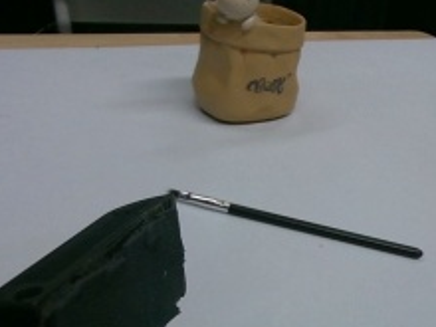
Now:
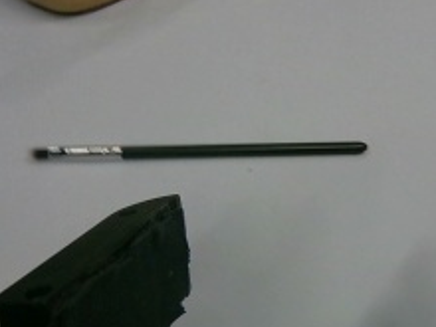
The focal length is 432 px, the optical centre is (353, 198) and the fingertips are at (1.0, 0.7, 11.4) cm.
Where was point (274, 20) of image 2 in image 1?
[370, 156]
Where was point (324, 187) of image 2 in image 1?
[377, 273]
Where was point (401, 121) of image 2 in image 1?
out of view
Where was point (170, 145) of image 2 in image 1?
[266, 214]
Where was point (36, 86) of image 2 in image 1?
[187, 156]
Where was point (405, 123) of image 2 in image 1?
out of view
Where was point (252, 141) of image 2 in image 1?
[329, 228]
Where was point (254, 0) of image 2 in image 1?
[359, 141]
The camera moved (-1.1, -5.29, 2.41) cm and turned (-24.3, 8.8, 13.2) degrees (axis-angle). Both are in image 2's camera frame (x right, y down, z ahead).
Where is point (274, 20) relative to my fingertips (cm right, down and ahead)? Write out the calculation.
Same point in image 1: (370, 156)
Lens distortion: small
Without the rotation = (370, 156) rotated by (24.3, -8.8, -13.2) degrees = (265, -45)
Shift in y = -45 - 20 = -65 px
Pixels from centre = -45 - 198 = -243 px
Depth = (focal length × move down - pixels from centre × move ahead) / shift = (432 × (-5.29) - (-243) × 2.41) / (-65) = (-2285.28 - (-585.63)) / (-65) = -1699.65 / (-65) = 26.1 cm
Right of the camera = (x - centre x) × depth / focal length = (274 - 353) × 26.1 / 432 = -4.8 cm
Down from the camera = (y - centre y) × depth / focal length = (20 - 198) × 26.1 / 432 = -10.8 cm
Offset = (right, down, depth) - fingertips = (-4.8, -10.8, 26.1) - (1.0, 0.7, 11.4) = (-5.8, -11.5, 14.7) cm
Is that point where the fingertips would close? no
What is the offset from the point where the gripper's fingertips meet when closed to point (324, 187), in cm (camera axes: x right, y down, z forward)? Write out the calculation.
Same point in image 1: (377, 273)
Lens distortion: small
Without the rotation = (377, 273) rotated by (24.3, -8.8, -13.2) degrees = (305, 88)
Shift in y = 88 - 187 = -99 px
Pixels from centre = 88 - 198 = -110 px
Depth = (focal length × move down - pixels from centre × move ahead) / shift = (432 × (-5.29) - (-110) × 2.41) / (-99) = (-2285.28 - (-265.1)) / (-99) = -2020.18 / (-99) = 20.4 cm
Right of the camera = (x - centre x) × depth / focal length = (324 - 353) × 20.4 / 432 = -1.4 cm
Down from the camera = (y - centre y) × depth / focal length = (187 - 198) × 20.4 / 432 = -0.5 cm
Offset = (right, down, depth) - fingertips = (-1.4, -0.5, 20.4) - (1.0, 0.7, 11.4) = (-2.4, -1.2, 9.0) cm
Is that point where the fingertips would close? no
